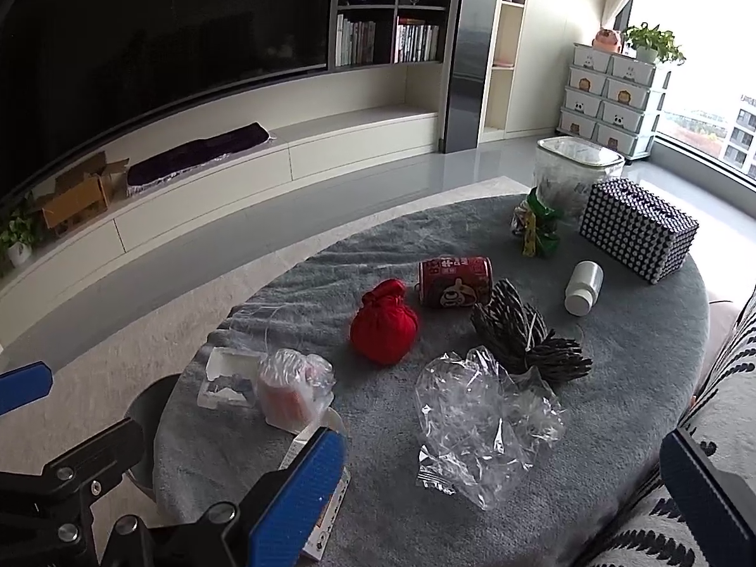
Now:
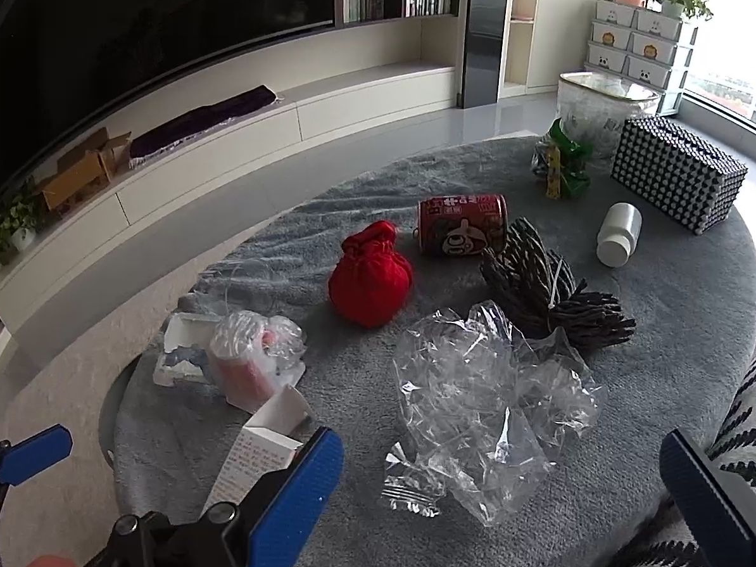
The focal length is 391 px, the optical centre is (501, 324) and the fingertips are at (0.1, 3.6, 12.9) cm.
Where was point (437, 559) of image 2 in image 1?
[446, 538]
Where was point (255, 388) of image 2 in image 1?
[297, 411]
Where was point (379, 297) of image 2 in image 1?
[393, 341]
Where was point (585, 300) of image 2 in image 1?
[554, 344]
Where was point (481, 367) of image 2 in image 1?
[477, 395]
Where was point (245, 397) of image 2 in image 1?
[287, 418]
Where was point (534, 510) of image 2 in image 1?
[517, 502]
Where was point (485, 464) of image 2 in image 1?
[481, 465]
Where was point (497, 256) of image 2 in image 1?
[485, 309]
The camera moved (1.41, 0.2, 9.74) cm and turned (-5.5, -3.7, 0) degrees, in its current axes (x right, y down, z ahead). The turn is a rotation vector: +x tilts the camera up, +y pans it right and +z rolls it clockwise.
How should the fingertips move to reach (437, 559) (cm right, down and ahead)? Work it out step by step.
Match in image 1: (446, 538)
Lens distortion: large, but it mostly cancels out here
Without the rotation = (446, 538) rotated by (5.5, 3.7, 0) degrees = (473, 490)
Parallax in y = 490 − 559 = -69 px
Pixels from centre = 490 − 324 = 166 px
Depth = (focal length × move down − pixels from centre × move ahead) / parallax = (391 × 0.2 − 166 × 9.74) / (-69) = (78.2 − 1616.84) / (-69) = -1538.64 / (-69) = 22.3 cm
Right of the camera ≈ -4.2 cm
Down from the camera ≈ 15.6 cm
Offset = (right, down, depth) − fingertips = (-4.2, 15.6, 22.3) − (0.1, 3.6, 12.9) = (-4.3, 12.0, 9.4) cm
Between the fingers? no
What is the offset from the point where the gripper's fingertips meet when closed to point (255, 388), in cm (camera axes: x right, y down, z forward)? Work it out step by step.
Match in image 1: (297, 411)
Lens distortion: too large to triangulate
Depth ≈ 25.4 cm
Right of the camera ≈ -18.9 cm
Down from the camera ≈ 4.9 cm
Offset = (right, down, depth) − fingertips = (-18.9, 4.9, 25.4) − (0.1, 3.6, 12.9) = (-19.0, 1.3, 12.5) cm
Between the fingers? no
